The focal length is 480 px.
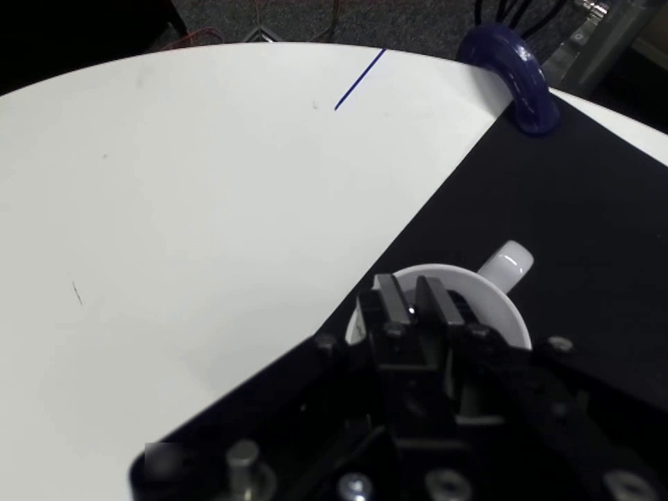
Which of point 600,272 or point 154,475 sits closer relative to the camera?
point 154,475

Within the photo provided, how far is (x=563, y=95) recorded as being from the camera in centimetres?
35.8

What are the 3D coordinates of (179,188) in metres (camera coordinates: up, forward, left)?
(0.049, 0.374, 0.123)

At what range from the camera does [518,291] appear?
32.9 centimetres

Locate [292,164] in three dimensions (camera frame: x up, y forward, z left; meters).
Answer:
(0.067, 0.369, 0.032)

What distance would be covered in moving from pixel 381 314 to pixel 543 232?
9.33 inches

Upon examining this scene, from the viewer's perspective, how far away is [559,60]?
82.1cm

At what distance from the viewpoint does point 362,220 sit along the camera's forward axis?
353mm

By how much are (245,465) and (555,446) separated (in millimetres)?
52

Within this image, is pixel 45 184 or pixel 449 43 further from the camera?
pixel 449 43

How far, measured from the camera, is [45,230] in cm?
37.8

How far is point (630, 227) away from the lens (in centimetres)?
33.2

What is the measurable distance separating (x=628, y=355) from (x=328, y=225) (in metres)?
0.215

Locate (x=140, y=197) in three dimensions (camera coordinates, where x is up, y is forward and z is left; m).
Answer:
(0.042, 0.376, 0.155)

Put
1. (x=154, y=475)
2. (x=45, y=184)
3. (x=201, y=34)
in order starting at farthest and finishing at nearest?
(x=201, y=34), (x=45, y=184), (x=154, y=475)

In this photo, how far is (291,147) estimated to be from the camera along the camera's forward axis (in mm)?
372

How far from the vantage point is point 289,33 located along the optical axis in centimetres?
127.7

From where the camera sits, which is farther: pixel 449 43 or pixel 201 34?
pixel 201 34

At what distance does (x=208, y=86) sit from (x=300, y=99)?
0.262ft

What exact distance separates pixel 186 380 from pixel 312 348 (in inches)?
9.90

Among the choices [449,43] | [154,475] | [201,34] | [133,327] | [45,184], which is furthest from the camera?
[201,34]

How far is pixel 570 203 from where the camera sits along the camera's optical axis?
0.339 meters

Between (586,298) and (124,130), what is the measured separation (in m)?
0.374
